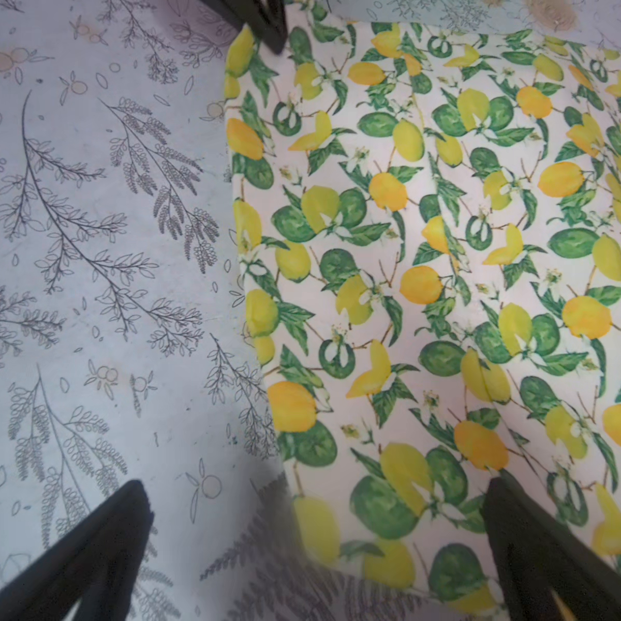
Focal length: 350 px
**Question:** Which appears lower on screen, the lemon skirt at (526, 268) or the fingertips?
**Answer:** the fingertips

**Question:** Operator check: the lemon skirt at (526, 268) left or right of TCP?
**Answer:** right

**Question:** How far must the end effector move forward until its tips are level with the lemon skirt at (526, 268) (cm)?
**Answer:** ~12.0 cm

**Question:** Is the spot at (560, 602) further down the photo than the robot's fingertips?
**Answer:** yes

